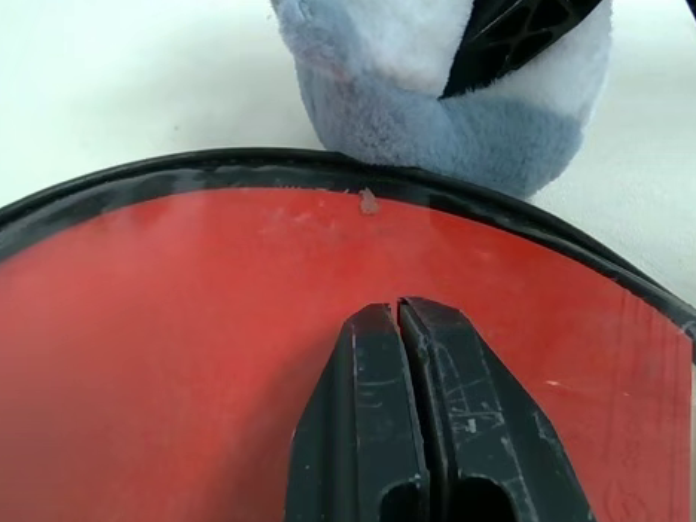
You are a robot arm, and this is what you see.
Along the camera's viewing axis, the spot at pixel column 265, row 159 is 14.5 centimetres out.
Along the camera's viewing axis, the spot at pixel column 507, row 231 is 13.2 centimetres out.
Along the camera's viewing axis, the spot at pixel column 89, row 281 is 11.9 centimetres out.
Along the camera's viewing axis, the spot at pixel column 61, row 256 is 12.3 centimetres out.
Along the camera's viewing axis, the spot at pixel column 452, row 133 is 13.6 centimetres out.
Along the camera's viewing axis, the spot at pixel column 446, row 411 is 6.8 centimetres out.
